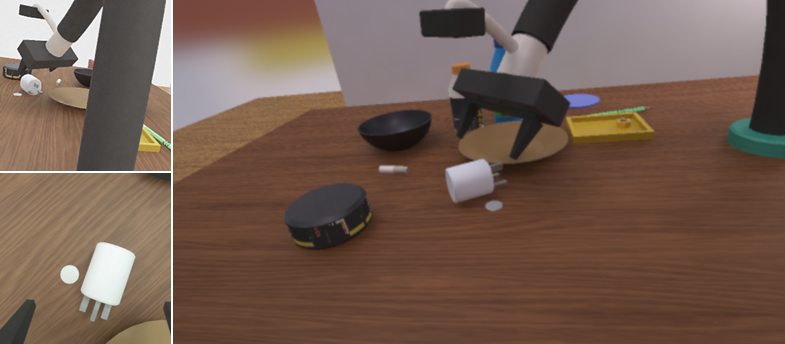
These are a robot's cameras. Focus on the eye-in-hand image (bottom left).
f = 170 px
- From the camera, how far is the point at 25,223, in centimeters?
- 18.7 centimeters
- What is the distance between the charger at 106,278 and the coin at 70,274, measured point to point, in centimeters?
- 5.4 centimeters
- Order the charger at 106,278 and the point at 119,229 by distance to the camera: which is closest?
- the charger at 106,278
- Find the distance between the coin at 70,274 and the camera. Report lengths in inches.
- 6.9 inches
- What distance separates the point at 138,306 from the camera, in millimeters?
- 170 millimeters
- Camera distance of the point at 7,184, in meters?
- 0.192 meters
